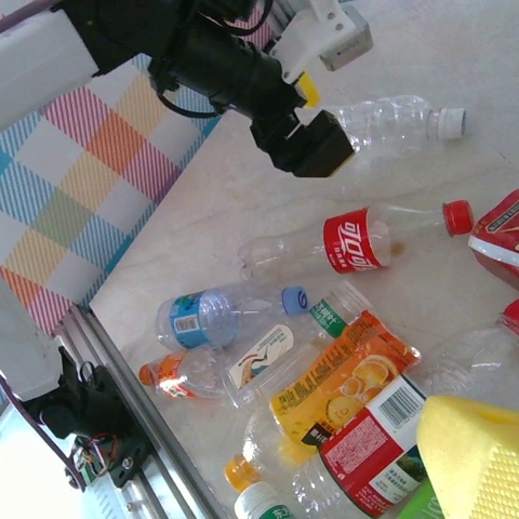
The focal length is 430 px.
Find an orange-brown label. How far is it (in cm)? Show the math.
Location: (368, 356)
Endpoints: (287, 433), (391, 334)
Size in pixels = sqrt((391 - 287)^2 + (433 - 334)^2) = 144 px
Physical size: about 12.0 cm
Depth = focal length * physical size / size in pixels = 430 * 12.0 / 144 = 35.8 cm
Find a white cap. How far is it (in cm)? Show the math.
Location: (452, 118)
Endpoints: (451, 108), (451, 138)
Size in pixels = 138 - 108 = 30 px
Physical size: about 3.0 cm
Depth = focal length * physical size / size in pixels = 430 * 3.0 / 30 = 43.0 cm
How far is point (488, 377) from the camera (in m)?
0.296
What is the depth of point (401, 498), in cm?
30.5
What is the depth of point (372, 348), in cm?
34.1
